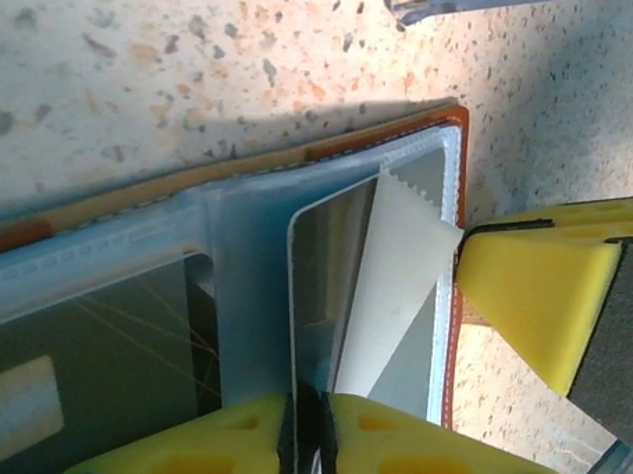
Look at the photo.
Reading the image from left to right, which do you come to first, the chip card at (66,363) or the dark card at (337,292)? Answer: the chip card
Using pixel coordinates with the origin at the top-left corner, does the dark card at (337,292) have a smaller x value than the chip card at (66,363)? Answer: no
